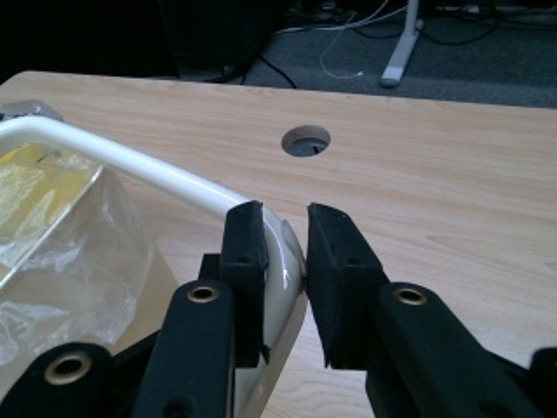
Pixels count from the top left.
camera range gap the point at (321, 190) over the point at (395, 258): 2.1 in
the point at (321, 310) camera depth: 3.4 in
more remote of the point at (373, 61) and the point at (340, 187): the point at (373, 61)
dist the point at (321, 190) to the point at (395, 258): 3.6 in
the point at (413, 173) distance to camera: 13.4 in
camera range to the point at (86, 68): 53.0 in
